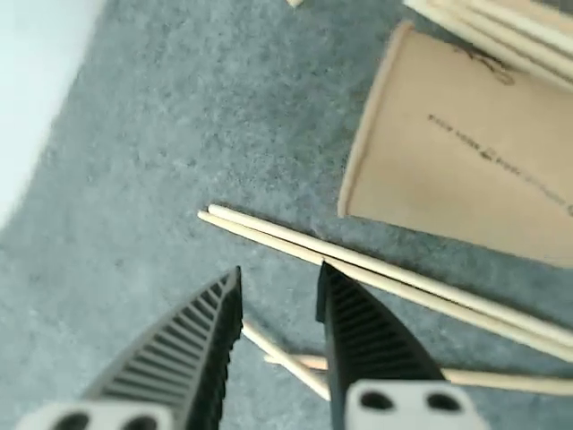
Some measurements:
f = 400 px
Question: Judging from the image, how far is the grey counter at column 162, row 134 from the spot at pixel column 149, row 65 in cm? Reply in plain English.
Answer: Estimated: 4.4 centimetres.

Question: The spot at pixel column 400, row 331 to the spot at pixel column 457, row 308, how far in cm? Reply in plain English.
Answer: I get 10.1 centimetres.

Question: Can you tell if the spot at pixel column 114, row 334 is more than 10 centimetres away from the camera? Write 1 for yes and 0 for no.
Answer: 1

Question: I want to know how far the spot at pixel column 149, row 65 is from the camera. Measure in cm. Reply in plain English.
Answer: 24.5 centimetres or so.

Question: Checking: how far is the spot at pixel column 477, row 266 from the spot at pixel column 68, row 82 in cm? Reply in plain English.
Answer: Best guess: 27.6 centimetres.

Question: Estimate how far from the lens the grey counter at column 162, row 134 is. Measure in cm. Reply in plain English.
Answer: About 24.1 centimetres.

